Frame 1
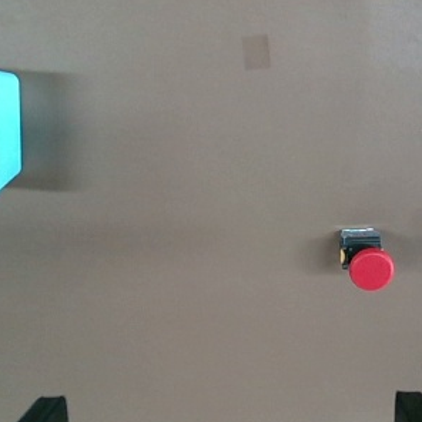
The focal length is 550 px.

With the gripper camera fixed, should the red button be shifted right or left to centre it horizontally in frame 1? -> Left
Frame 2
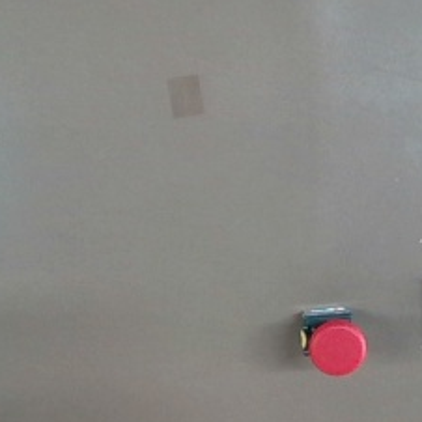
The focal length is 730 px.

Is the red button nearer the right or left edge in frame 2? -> Right
